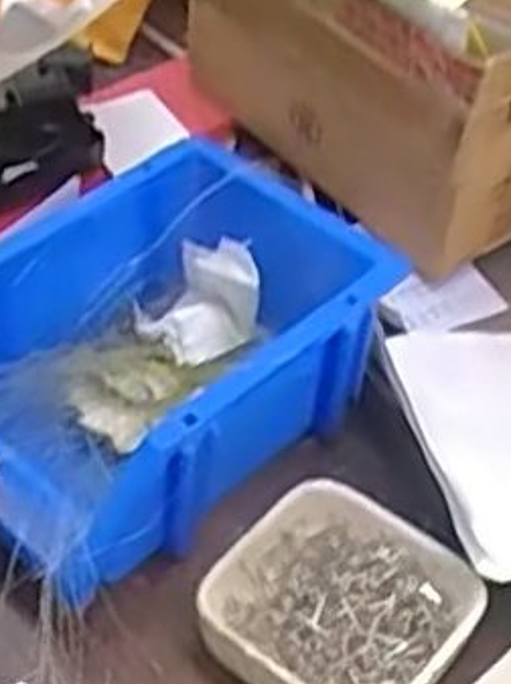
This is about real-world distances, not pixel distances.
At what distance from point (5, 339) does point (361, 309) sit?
0.470 ft

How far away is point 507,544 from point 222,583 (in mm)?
106

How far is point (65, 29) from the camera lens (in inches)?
24.12

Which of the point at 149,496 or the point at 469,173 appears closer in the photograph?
the point at 149,496

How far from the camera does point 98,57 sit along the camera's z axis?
71.9cm

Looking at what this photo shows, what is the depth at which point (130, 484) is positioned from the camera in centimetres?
43.8

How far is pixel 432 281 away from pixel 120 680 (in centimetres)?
24.9

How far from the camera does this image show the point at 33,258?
1.685 feet

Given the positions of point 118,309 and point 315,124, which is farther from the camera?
point 315,124

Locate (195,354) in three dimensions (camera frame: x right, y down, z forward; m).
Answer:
(-0.026, 0.005, 0.549)

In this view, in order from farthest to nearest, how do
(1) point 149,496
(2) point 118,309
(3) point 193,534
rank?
(2) point 118,309
(3) point 193,534
(1) point 149,496

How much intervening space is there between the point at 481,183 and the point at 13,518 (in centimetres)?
25.7

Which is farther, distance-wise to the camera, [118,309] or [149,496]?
[118,309]

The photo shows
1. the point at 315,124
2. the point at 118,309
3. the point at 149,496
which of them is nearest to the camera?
the point at 149,496

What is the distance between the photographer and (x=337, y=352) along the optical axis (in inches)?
19.70

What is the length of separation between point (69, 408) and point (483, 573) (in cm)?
17.8

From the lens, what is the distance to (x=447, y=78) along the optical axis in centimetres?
53.5

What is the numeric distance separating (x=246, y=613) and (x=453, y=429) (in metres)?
0.12

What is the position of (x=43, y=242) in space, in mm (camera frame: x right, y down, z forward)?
(-86, -40, 515)

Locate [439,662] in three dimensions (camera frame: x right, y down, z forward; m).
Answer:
(0.062, 0.110, 0.447)

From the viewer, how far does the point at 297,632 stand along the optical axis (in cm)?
45.5

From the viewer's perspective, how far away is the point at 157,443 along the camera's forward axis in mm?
435

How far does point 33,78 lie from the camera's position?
68.1 cm
